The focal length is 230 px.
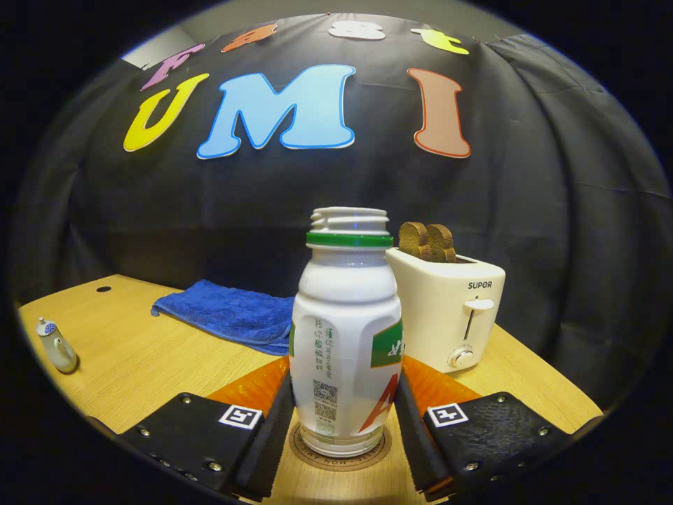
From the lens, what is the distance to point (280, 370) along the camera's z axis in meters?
0.11

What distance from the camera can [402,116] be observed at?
384 millimetres

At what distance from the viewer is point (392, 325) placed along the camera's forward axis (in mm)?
84

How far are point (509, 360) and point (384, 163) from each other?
0.47 m

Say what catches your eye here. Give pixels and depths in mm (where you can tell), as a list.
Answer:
- wooden table (159, 365)
- blue towel (226, 311): 365 mm
- white toaster (451, 311): 209 mm
- round coaster (341, 464)

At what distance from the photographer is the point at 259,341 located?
0.31 m

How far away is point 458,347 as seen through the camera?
8.52 inches

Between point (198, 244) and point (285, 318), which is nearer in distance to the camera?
point (285, 318)

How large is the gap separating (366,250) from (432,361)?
233 millimetres

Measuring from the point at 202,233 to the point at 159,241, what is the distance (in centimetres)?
16.7

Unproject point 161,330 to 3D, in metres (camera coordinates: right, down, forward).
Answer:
(-0.328, 0.160, 0.296)

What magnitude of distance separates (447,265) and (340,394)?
0.689ft

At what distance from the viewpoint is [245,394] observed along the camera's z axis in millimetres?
78

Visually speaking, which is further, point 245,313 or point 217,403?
point 245,313

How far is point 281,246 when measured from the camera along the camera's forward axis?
43.8cm

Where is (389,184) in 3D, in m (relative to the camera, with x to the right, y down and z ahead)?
(0.103, -0.151, 0.412)

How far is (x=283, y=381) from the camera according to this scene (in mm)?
96

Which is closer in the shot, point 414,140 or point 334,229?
point 334,229
